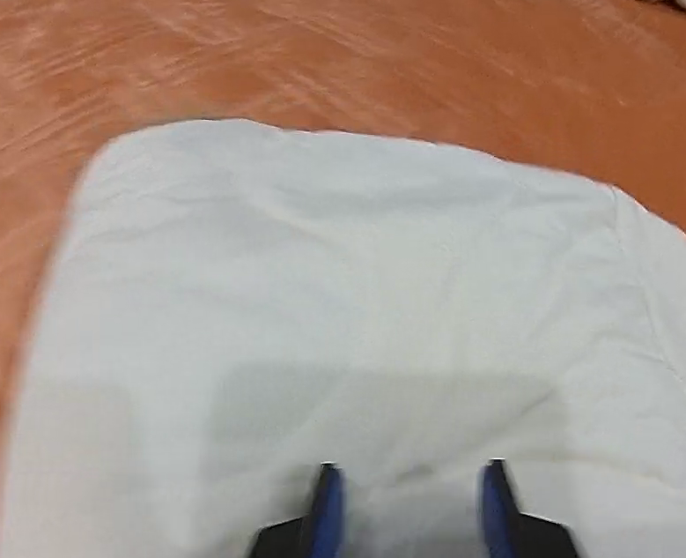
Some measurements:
Question: Is point (136, 354) in front of the orange bedspread at (146, 46), as seen from the camera?
Answer: yes

Question: what is distance of point (211, 316) to the camera
Tell me briefly.
Answer: Point (211, 316) lies at roughly 14.7 cm from the camera.

Question: What's the distance from my viewpoint to point (468, 504)? Answer in a sentence.
Answer: As far as I can tell, point (468, 504) is 12.3 cm from the camera.

